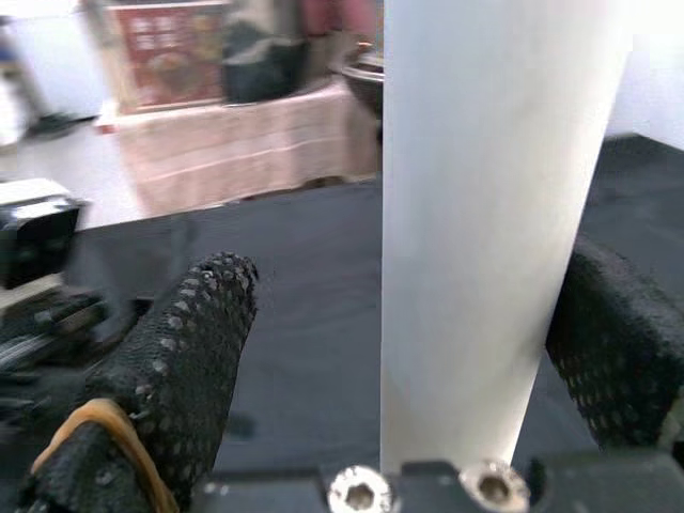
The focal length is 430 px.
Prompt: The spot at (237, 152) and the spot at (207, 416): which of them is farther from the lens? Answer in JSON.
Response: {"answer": "spot at (237, 152)"}

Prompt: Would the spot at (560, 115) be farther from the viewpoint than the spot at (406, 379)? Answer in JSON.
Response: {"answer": false}

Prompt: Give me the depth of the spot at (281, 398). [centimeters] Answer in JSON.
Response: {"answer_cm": 28.1}

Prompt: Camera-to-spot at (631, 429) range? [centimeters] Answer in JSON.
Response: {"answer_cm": 6.5}

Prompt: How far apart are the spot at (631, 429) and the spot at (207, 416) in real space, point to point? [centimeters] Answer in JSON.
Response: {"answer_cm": 6.5}

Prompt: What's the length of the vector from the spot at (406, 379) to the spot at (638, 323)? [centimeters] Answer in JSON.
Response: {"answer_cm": 4.2}

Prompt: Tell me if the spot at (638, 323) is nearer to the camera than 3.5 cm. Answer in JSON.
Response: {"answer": false}

